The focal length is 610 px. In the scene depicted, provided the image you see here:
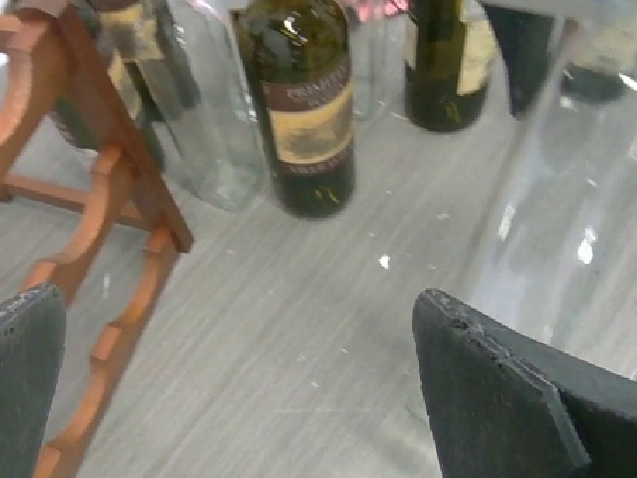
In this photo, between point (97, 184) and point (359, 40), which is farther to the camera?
point (359, 40)

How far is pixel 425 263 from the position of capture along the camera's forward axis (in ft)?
1.665

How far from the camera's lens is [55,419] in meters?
0.465

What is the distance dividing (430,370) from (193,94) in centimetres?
33.4

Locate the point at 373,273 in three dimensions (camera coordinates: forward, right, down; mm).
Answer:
(506, 43, 28)

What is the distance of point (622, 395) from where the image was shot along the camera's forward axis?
8.5 cm

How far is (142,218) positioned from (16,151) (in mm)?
187

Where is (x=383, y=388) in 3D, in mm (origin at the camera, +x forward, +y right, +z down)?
(460, 46, 110)

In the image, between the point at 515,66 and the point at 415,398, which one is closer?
the point at 515,66

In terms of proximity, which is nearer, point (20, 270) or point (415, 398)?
point (415, 398)

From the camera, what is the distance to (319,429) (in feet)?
1.472

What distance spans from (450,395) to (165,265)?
16.26 inches

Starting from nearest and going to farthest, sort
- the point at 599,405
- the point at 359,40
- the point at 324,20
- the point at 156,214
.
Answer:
the point at 599,405 → the point at 324,20 → the point at 156,214 → the point at 359,40

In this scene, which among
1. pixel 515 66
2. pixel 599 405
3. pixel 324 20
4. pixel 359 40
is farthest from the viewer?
pixel 359 40

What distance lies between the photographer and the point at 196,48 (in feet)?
1.300

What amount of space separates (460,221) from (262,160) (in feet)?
0.585

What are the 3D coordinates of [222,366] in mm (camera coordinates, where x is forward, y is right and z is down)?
(477, -76, 100)

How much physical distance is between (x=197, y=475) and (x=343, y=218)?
0.239 metres

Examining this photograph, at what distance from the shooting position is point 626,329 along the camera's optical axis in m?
0.469

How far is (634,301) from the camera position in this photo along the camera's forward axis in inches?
18.85

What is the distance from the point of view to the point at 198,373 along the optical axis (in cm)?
47.6

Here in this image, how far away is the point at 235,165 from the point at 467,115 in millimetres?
212

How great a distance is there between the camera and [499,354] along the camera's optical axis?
0.102 meters
